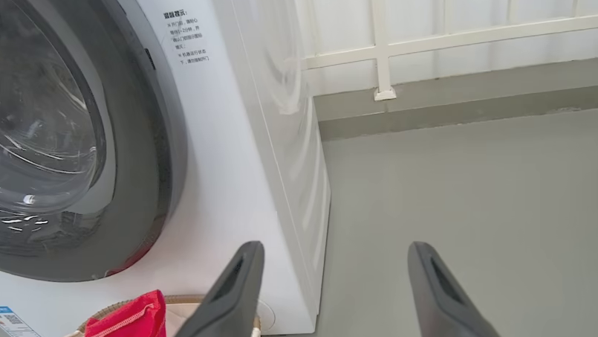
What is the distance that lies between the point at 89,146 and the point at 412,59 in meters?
1.116

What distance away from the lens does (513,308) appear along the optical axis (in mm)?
560

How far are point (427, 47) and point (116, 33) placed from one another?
1.065 meters

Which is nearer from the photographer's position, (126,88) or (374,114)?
(126,88)

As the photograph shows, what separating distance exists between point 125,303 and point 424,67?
3.921 feet

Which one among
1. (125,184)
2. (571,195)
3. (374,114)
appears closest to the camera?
(125,184)

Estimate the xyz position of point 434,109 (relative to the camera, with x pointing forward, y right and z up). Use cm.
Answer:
(118.5, 44.9, 19.3)

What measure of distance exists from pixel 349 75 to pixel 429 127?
1.105 ft

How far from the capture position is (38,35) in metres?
0.415

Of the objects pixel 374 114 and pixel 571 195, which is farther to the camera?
pixel 374 114

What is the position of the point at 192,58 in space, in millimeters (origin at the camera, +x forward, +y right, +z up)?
(381, -106, 110)

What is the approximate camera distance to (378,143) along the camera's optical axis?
1.179m

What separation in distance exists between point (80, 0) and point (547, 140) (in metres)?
1.100

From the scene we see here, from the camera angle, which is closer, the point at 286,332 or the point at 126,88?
the point at 126,88

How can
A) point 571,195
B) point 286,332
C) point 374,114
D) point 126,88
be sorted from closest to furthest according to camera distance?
1. point 126,88
2. point 286,332
3. point 571,195
4. point 374,114

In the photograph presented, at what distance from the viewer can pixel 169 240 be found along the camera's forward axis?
1.674 feet

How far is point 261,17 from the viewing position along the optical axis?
0.490 m

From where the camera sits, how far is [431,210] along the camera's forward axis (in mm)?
832

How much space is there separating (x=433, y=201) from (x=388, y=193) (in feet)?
0.386

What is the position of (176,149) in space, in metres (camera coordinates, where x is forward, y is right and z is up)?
(0.409, -0.132, 0.020)

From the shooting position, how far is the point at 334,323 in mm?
616

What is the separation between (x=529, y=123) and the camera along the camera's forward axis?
1.084 m

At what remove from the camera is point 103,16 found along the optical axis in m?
0.327
